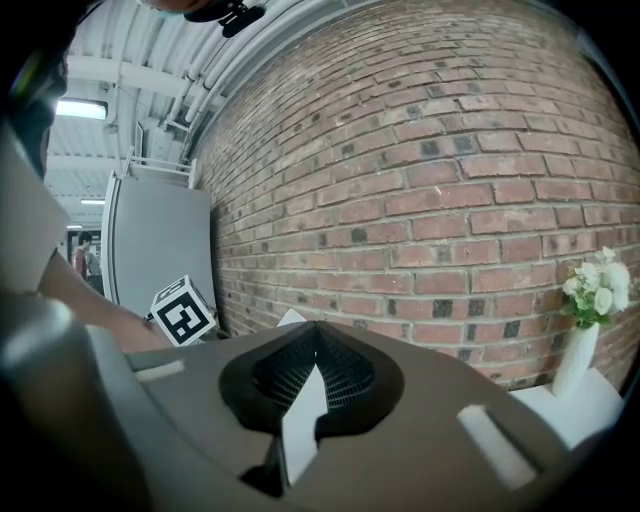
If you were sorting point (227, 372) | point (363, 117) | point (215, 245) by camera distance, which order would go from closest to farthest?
point (227, 372)
point (363, 117)
point (215, 245)

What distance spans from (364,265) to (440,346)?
0.866 ft

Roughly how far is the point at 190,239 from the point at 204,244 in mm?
79

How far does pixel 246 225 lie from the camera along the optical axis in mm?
617

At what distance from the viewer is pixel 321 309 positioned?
0.42 meters

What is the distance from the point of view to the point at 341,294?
0.39m

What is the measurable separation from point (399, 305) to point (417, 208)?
0.22m

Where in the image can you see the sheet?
(301, 421)

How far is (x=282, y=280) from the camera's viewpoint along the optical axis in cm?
50.5

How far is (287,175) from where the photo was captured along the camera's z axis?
1.560 ft

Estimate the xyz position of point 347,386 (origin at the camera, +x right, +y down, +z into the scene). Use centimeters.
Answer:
(1.4, 7.2, 6.4)

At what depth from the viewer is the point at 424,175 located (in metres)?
0.27

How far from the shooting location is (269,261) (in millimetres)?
538

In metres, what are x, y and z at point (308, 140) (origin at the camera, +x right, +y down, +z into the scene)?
(-0.040, -0.358, 0.426)

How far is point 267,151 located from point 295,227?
0.37 metres

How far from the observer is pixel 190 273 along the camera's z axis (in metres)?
0.62

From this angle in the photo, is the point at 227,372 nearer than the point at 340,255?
Yes

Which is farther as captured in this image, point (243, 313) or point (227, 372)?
point (243, 313)
